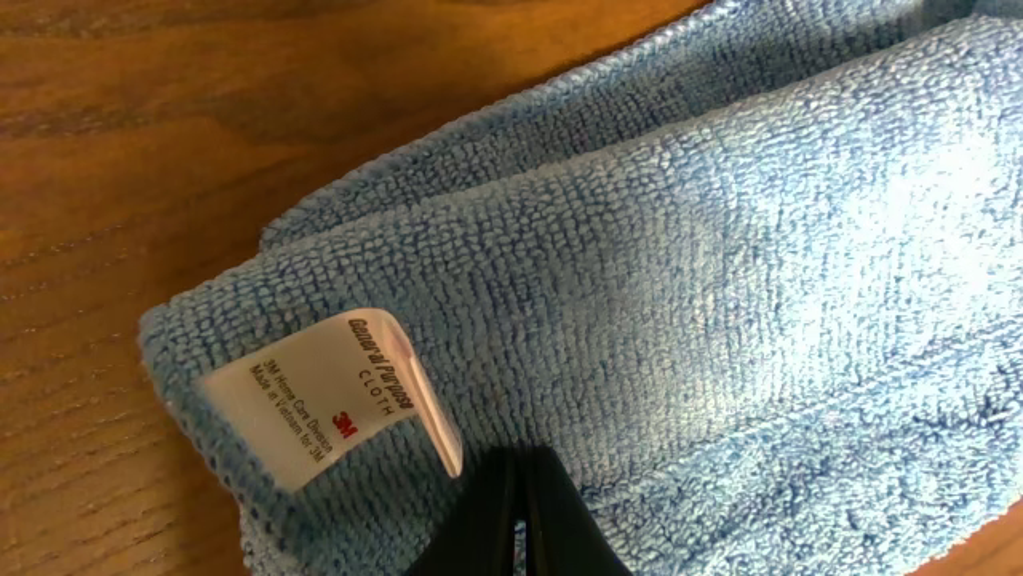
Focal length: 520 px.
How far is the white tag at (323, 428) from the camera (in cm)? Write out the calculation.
True size ≈ 2.8 cm
Edge pixels: (260, 458), (427, 380)
Apparent size = sqrt((427 - 260)^2 + (458 - 380)^2) = 184 px
Depth = focal length * true size / apparent size = 520 * 2.8 / 184 = 7.9 cm
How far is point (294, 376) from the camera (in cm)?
7.6
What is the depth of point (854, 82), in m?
0.090
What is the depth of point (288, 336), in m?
0.075
